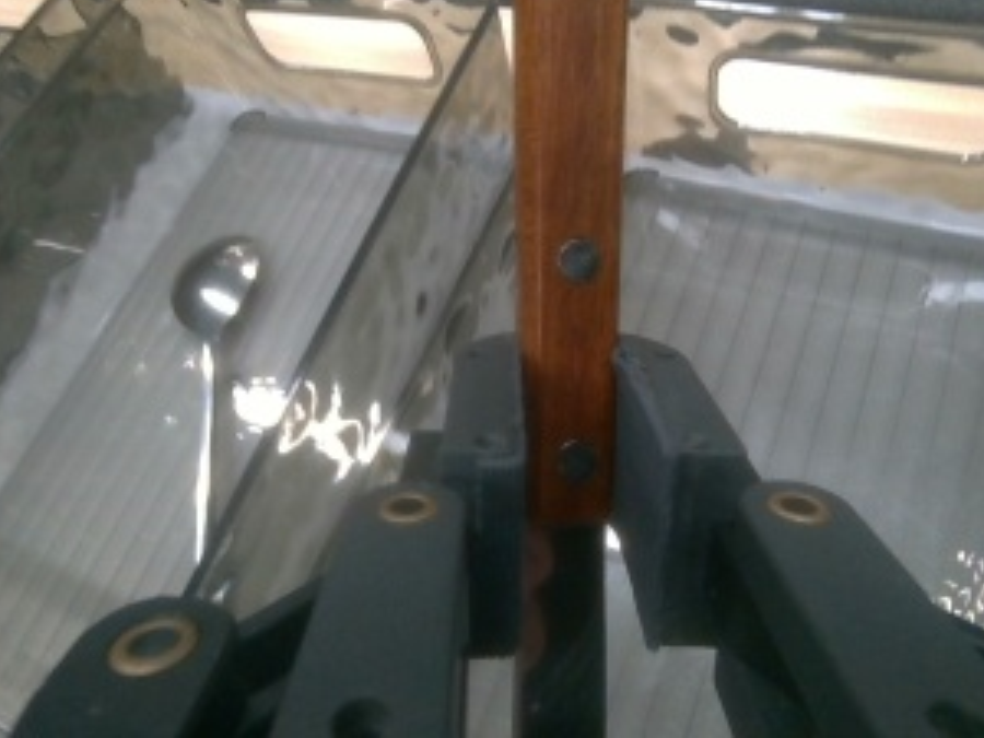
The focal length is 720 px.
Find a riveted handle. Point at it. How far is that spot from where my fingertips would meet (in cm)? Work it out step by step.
Where the fingertips would meet: pixel (557, 386), depth ≈ 11.2 cm
Riveted handle: pixel (569, 198), depth ≈ 7.9 cm
Ahead = object depth - fingertip depth = 7.9 - 11.2 = -3.3 cm
Right of the fingertips ≈ -0.1 cm
Down from the fingertips ≈ -2.3 cm
Straight-line distance = √(ahead² + right² + down²) = √((-3.3)² + (-0.1)² + (-2.3)²) = 4.0 cm
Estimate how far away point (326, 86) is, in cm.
30.2
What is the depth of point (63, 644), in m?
0.233
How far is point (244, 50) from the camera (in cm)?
29.9
